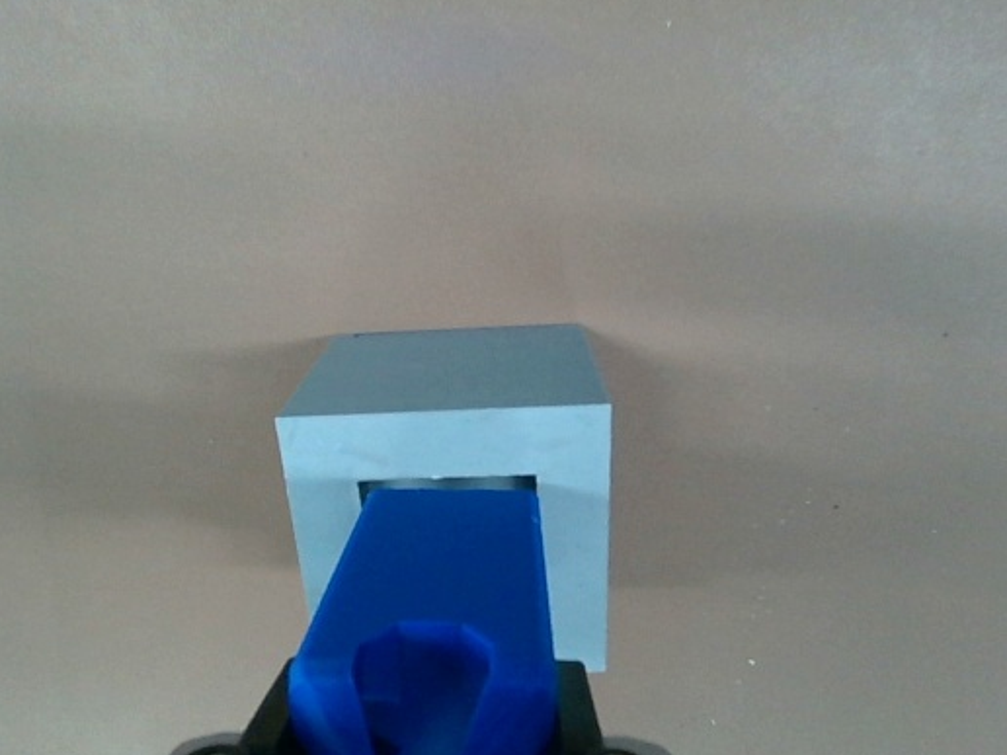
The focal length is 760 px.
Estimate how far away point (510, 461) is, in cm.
20.3
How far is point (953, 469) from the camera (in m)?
0.291
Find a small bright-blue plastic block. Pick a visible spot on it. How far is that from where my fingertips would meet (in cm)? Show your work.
Where the fingertips would meet: pixel (445, 683), depth: about 15.5 cm
Small bright-blue plastic block: pixel (426, 672), depth: about 14.3 cm
Forward = object depth - fingertip depth = 14.3 - 15.5 = -1.2 cm
Right of the fingertips: about -0.3 cm
Down from the fingertips: about -0.6 cm
Distance = sqrt(forward^2 + right^2 + down^2) = sqrt((-1.2)^2 + (-0.3)^2 + (-0.6)^2) = 1.4 cm
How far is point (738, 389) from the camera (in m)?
0.279
